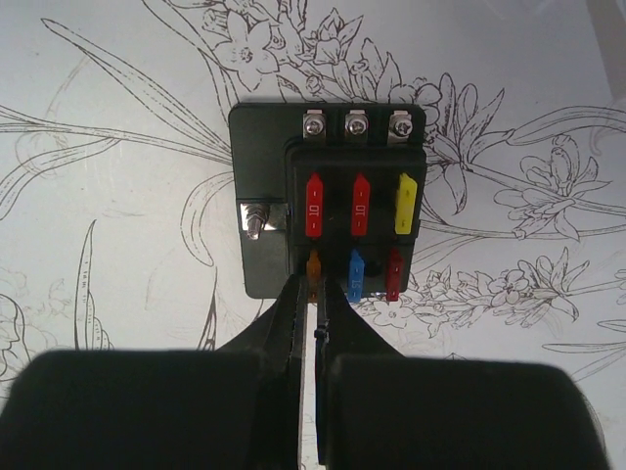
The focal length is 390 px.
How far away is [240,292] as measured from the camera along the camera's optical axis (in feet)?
0.587

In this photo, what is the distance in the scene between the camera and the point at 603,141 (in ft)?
0.489

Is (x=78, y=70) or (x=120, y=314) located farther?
(x=120, y=314)

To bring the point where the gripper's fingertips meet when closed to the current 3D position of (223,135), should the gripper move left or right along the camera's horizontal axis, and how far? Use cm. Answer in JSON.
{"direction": "left", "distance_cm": 2.9}

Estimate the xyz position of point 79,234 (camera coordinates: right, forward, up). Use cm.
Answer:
(-10.0, 16.0, 0.1)

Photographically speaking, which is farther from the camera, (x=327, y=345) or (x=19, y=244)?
(x=19, y=244)

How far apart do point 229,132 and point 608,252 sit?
0.177m

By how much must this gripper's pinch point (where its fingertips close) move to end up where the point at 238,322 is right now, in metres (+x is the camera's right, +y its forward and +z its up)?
(-0.033, 0.039, -0.024)

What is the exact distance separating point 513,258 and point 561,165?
0.148 ft

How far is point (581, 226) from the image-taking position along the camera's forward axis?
0.168m

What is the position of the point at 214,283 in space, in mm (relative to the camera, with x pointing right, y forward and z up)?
(-46, 176, -21)

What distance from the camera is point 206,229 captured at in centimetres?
16.2

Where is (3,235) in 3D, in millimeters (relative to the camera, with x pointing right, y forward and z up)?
(-131, 159, 1)

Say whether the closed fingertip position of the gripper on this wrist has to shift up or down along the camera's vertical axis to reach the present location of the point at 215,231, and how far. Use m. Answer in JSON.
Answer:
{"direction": "up", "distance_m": 0.020}

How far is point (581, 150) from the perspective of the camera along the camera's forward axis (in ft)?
0.493

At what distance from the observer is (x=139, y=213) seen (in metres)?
0.157

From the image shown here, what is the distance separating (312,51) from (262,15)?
0.063 feet

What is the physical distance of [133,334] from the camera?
0.622 ft

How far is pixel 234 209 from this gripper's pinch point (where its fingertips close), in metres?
0.041

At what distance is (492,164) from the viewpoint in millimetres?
152

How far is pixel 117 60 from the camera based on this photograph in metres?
0.128

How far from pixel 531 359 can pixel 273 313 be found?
7.00 inches

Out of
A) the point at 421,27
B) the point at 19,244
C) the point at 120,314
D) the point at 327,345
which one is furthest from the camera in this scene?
the point at 120,314

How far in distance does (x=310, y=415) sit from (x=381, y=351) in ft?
0.101

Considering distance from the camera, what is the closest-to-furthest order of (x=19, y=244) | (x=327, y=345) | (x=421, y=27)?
(x=327, y=345)
(x=421, y=27)
(x=19, y=244)

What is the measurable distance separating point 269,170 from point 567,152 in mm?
118
